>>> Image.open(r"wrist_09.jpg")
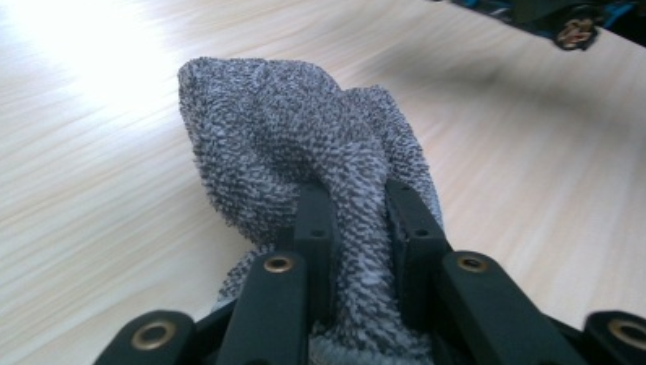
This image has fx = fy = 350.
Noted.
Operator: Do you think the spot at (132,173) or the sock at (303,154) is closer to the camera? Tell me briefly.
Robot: Looks like the sock at (303,154).
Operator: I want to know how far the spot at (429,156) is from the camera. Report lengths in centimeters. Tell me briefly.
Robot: The spot at (429,156) sits about 22.3 cm away.
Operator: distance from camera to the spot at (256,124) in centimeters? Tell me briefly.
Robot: It's about 9.8 cm away.
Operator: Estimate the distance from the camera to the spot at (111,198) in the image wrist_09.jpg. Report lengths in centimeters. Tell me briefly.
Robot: 16.6 cm from the camera.
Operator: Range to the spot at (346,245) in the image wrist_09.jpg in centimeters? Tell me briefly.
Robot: About 7.7 cm.
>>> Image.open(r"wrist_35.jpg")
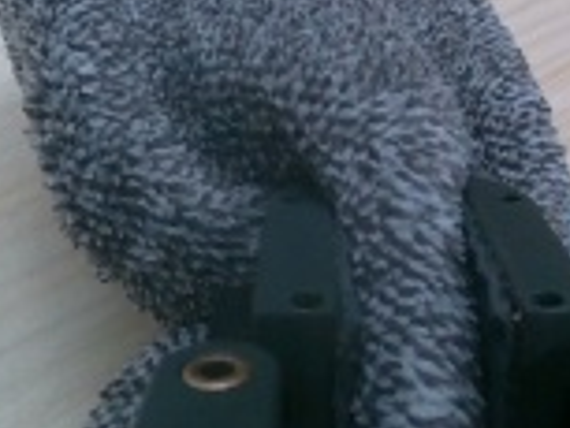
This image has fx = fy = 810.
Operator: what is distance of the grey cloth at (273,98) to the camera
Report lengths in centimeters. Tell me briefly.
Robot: About 9.1 cm.
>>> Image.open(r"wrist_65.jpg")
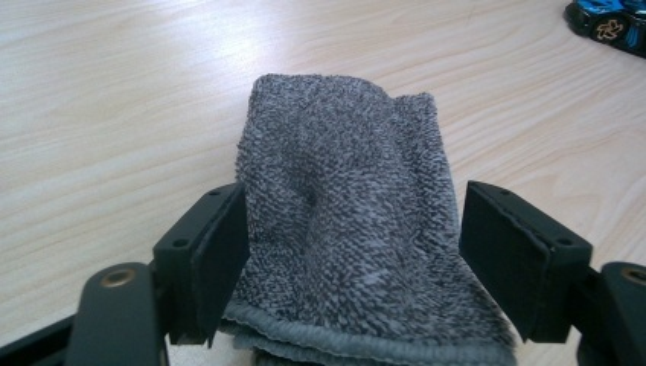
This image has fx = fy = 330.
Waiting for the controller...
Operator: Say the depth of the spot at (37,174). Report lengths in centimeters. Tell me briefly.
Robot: 14.8 cm or so.
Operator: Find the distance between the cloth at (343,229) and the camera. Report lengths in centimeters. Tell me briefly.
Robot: Maybe 9.1 cm.
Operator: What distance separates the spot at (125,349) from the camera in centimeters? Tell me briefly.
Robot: 4.6 cm, roughly.
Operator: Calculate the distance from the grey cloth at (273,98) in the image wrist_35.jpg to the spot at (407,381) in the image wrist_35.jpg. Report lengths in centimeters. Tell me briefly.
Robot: They're about 3.4 cm apart.
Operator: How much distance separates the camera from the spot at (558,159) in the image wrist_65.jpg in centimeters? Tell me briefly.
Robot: Estimated at 19.5 cm.
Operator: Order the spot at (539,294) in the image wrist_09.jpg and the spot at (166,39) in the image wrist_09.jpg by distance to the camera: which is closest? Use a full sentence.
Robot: It looks like the spot at (539,294) in the image wrist_09.jpg is nearer.
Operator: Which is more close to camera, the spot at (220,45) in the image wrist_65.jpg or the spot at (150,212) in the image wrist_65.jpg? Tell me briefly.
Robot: Looks like the spot at (150,212) in the image wrist_65.jpg.
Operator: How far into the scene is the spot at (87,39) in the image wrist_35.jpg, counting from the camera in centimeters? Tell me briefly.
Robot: Close to 9.9 cm.
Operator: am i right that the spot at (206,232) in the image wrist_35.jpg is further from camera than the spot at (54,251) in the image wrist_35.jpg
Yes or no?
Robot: no
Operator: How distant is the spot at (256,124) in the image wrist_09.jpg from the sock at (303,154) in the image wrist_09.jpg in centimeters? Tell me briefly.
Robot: About 1.8 cm.
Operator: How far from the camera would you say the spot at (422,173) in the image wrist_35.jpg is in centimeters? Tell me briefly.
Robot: About 9.1 cm.
